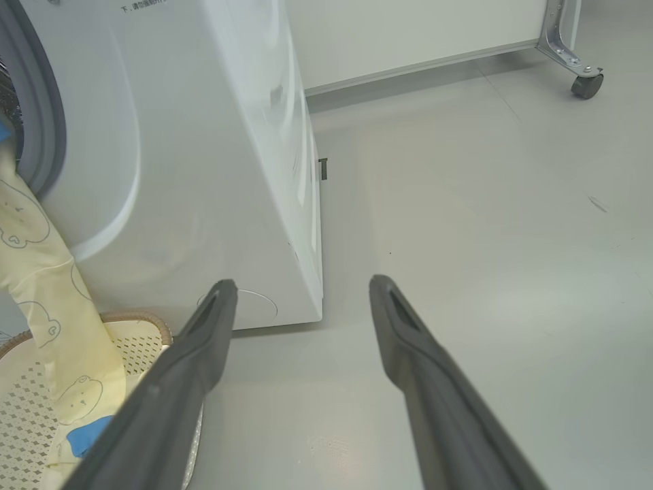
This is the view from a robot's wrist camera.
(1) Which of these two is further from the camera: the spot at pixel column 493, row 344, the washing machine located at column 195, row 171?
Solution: the spot at pixel column 493, row 344
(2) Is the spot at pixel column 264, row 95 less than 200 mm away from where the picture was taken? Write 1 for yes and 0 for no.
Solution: 0
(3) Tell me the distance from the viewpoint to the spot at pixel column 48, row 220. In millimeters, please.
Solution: 324 mm
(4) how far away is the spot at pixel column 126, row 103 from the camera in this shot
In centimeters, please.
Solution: 23.8 cm
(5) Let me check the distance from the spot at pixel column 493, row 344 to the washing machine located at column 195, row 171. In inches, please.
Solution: 15.8 in
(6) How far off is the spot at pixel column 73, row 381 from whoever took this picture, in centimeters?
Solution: 38.8 cm
